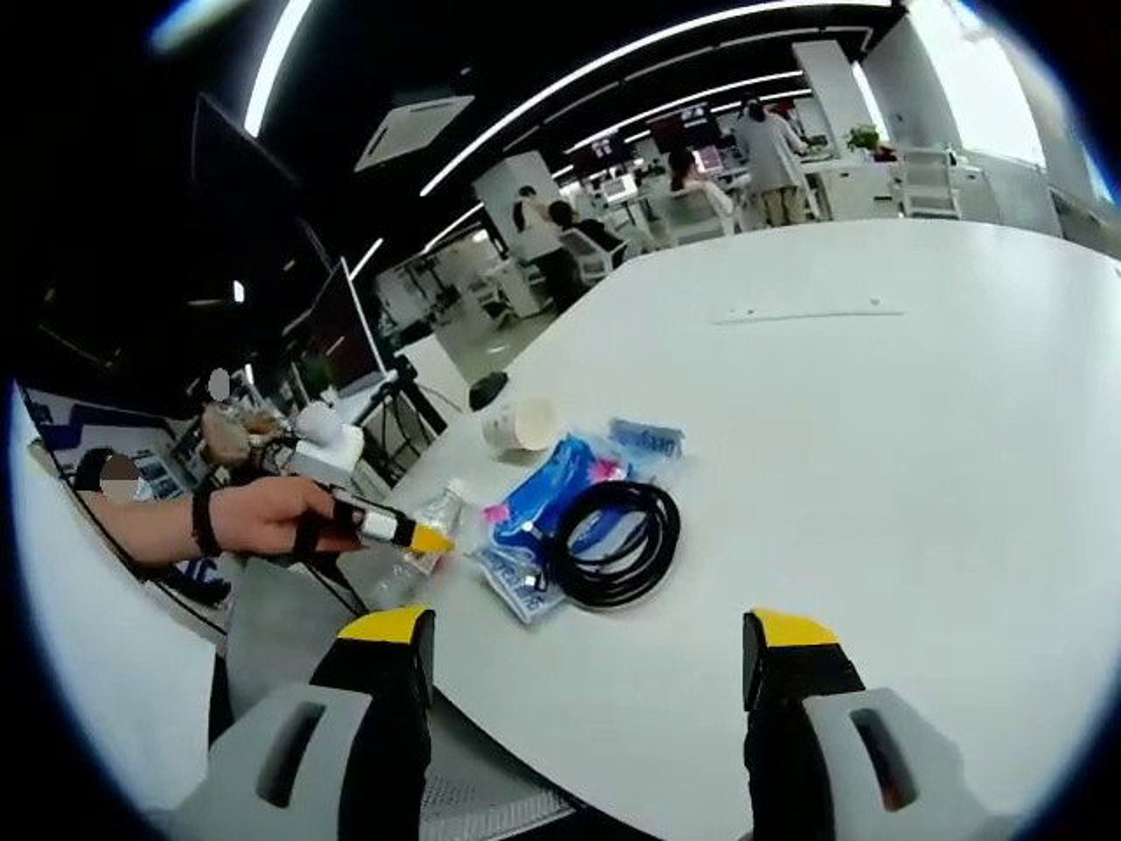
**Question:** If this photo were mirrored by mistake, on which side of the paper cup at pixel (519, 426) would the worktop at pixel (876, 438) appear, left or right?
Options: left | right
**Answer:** left

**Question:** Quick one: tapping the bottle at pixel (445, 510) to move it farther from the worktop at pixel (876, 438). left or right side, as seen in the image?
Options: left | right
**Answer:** right

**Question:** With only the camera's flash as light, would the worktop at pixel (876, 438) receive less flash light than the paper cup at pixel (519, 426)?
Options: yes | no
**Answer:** no

